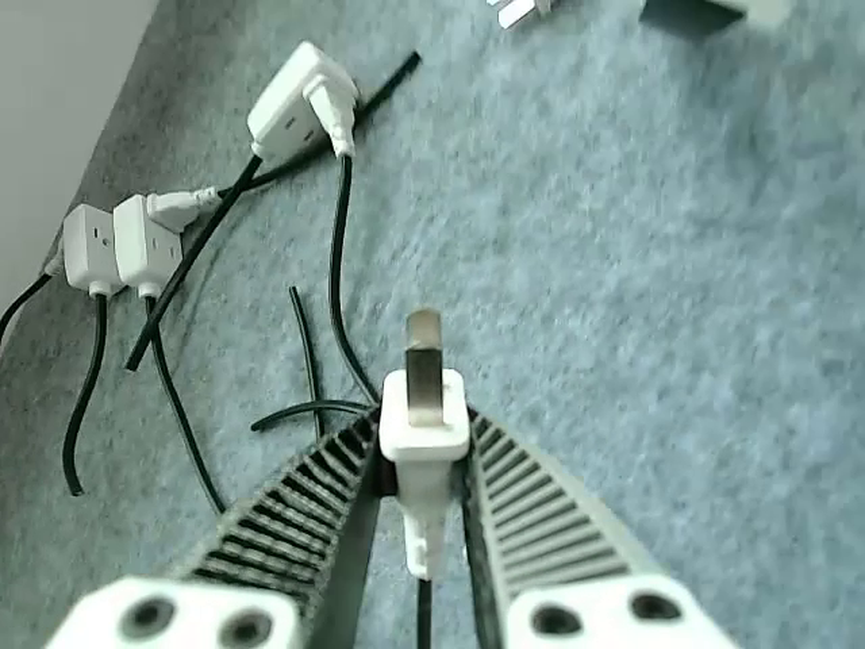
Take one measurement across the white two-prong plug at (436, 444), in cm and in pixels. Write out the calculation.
Real size ≈ 1.6 cm
Edges: (380, 444), (468, 444)
Size in pixels = 468 - 380 = 88 px
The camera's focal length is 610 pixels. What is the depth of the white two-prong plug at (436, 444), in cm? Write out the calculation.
Distance from the camera = focal length × real size / size in pixels = 610 × 1.6 / 88 = 11.1 cm
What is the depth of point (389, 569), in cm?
21.8
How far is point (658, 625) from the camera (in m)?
0.070
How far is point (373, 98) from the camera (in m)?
0.277
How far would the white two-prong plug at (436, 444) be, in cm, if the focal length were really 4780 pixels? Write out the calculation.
Distance from the camera = focal length × real size / size in pixels = 4780 × 1.6 / 88 = 86.9 cm
